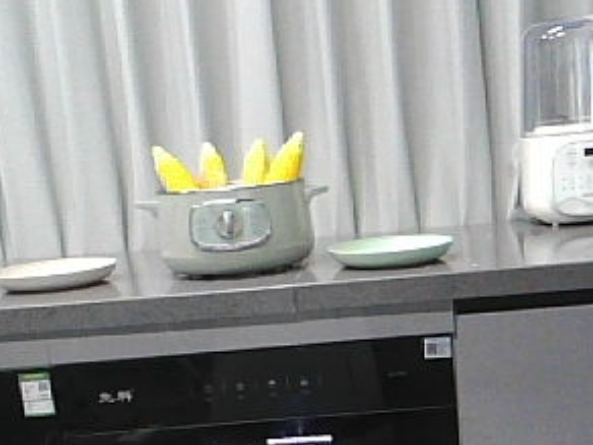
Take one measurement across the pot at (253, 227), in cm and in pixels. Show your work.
Real span ~ 24.3 cm
Opposite edges: (160, 236), (309, 223)
Span in the image = sqrt((309 - 160)**2 + (236 - 223)**2) = 150 px
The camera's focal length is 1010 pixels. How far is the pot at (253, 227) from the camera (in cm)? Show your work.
Distance = focal length * real span / span in the image = 1010 * 24.3 / 150 = 163.6 cm
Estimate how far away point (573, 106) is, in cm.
189.0
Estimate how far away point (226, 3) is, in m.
1.968
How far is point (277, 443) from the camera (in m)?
1.482
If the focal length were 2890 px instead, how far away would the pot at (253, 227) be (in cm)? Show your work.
Distance = focal length * real span / span in the image = 2890 * 24.3 / 150 = 468.2 cm
